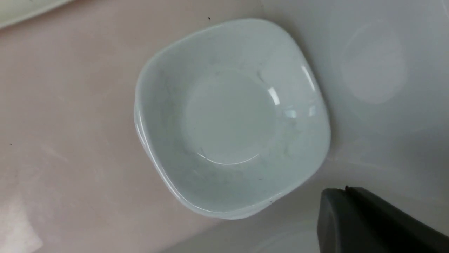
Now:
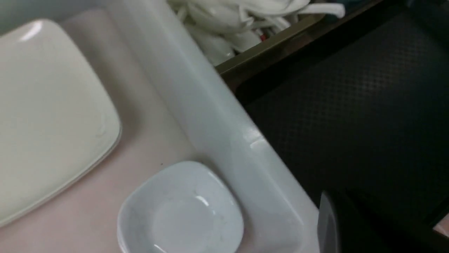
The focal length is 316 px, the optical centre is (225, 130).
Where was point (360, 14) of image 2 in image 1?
out of view
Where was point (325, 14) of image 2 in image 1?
out of view
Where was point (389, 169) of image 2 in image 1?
out of view
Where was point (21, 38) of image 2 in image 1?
out of view
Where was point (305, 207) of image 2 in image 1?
out of view
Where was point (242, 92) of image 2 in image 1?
out of view
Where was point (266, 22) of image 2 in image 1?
out of view
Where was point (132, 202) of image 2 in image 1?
[162, 63]
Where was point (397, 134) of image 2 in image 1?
out of view
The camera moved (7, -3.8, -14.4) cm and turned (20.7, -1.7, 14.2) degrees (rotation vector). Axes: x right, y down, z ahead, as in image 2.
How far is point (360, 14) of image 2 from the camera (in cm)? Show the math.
Match in image 1: out of view, so can't triangulate
Depth ≈ 55.4 cm
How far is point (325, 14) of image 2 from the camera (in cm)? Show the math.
Match in image 1: out of view, so can't triangulate
Depth ≈ 44.1 cm
